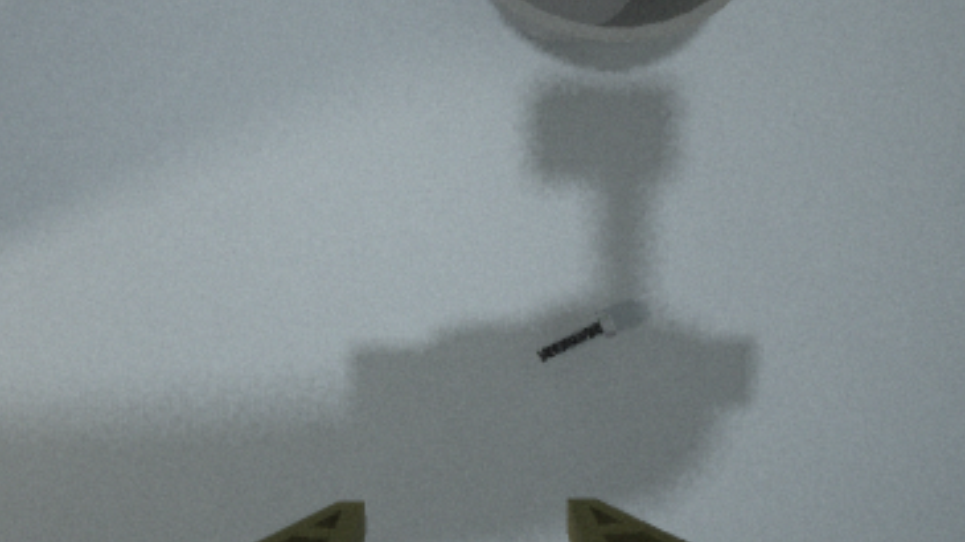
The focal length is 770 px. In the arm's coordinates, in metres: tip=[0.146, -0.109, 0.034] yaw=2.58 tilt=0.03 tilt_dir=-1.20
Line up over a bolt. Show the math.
Bolt: pixel (580, 337)
Spot straight below the gripper: (471, 351)
Error right in the image ≈ 0.035 m
Error up in the image ≈ 0.005 m
Image right, in the arm's axes = (cos(yaw), sin(yaw)) = (cos(2.58), sin(2.58)) = (-0.846, 0.533)
Image up, in the arm's axes = (-sin(yaw), cos(yaw)) = (-0.533, -0.846)
Move = error right × image right + error up × image up = 0.035 × (-0.846, 0.533) + 0.005 × (-0.533, -0.846) = (-0.032, 0.014) m
Target = tip + move = (0.146, -0.109) + (-0.032, 0.014) = (0.114, -0.095) m
Length of the move = √((-0.032)² + 0.014²) = 0.035 m
Already lined up (within 0.02 m)? 0.035 ≥ 0.02, so no
